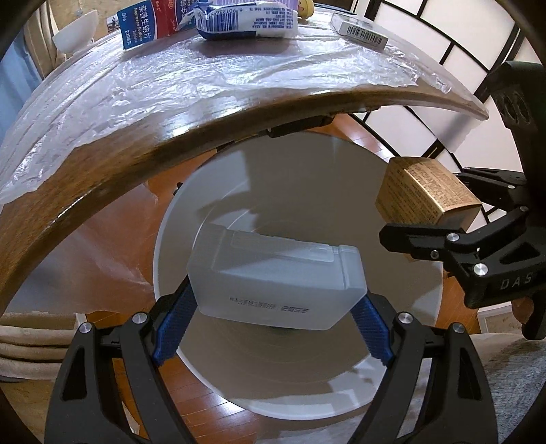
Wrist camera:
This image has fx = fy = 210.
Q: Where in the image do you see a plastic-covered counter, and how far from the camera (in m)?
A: 136,113, 0.068 m
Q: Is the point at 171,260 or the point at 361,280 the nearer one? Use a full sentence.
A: Of the two, the point at 171,260 and the point at 361,280, the one nearest the camera is the point at 361,280.
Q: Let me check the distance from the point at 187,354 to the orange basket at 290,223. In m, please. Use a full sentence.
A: This image doesn't seem to have an orange basket in it.
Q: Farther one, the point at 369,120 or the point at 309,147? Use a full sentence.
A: Out of the point at 369,120 and the point at 309,147, the one further from the camera is the point at 369,120.
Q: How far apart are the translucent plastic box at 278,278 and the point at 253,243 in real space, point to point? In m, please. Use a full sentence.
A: From the translucent plastic box at 278,278 to the point at 253,243 it is 0.019 m.
